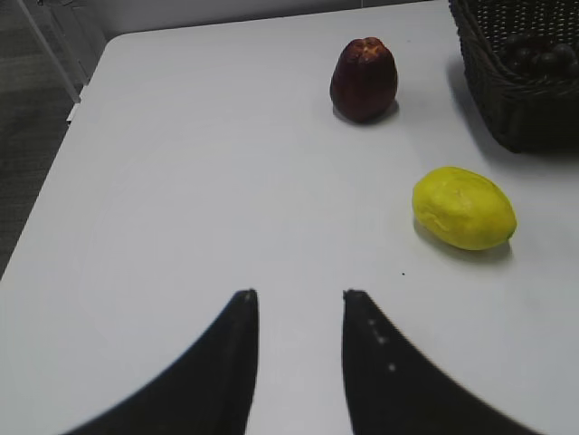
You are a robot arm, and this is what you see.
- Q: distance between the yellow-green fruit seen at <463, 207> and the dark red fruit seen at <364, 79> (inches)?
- roughly 6.7 inches
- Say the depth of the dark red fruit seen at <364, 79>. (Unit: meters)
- roughly 0.434 meters
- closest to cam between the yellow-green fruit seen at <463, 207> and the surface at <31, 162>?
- the yellow-green fruit seen at <463, 207>
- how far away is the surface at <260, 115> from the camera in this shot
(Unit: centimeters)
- roughly 49.5 centimeters
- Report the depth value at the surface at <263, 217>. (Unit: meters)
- roughly 0.402 meters
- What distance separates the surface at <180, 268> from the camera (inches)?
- roughly 14.8 inches
